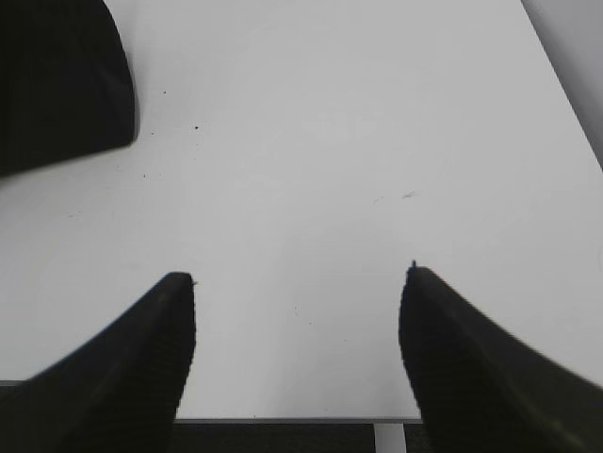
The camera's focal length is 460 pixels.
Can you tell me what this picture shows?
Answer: It shows a mostly empty pale tabletop seen from above, with two blurry dark gripper fingers at the bottom and part of a black object in the top left corner.
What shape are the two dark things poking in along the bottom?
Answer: They are blurry, finger-like shapes with rounded tips that get wider toward the bottom edge.
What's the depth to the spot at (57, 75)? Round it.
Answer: Depth: 38 cm.
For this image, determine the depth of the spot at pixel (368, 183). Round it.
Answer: It's roughly 40 cm from the lens.
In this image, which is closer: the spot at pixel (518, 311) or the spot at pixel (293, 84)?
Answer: Pretty sure it's the spot at pixel (518, 311).
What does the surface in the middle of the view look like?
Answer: It's a plain, pale white or light grey tabletop with a few small dark specks and faint marks.
